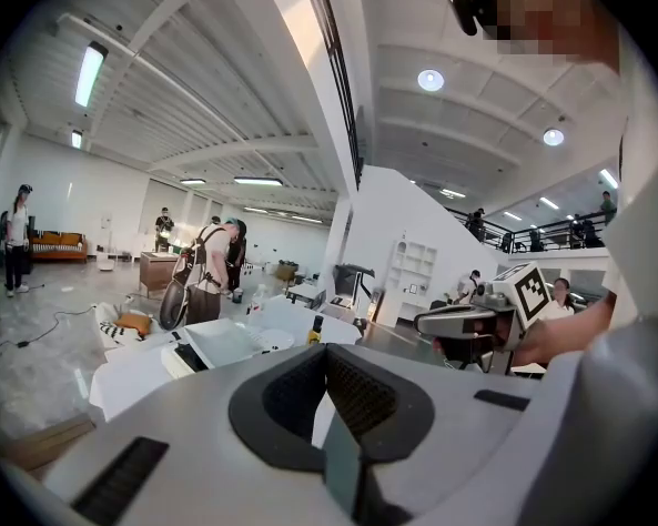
How far back is the spot at (378,145) relative to the spot at (233,165), as seen by the camera? Answer in a sentence.

It's 2.42 metres farther away.

please estimate depth for the spot at (481,255)
Tell me briefly.

About 3.31 metres.

The spot at (336,235) nearer to the lens than the spot at (325,221)? Yes or no?

Yes.

The spot at (316,144) is how far from the camera? Answer in a sentence.

Its depth is about 1.81 metres.

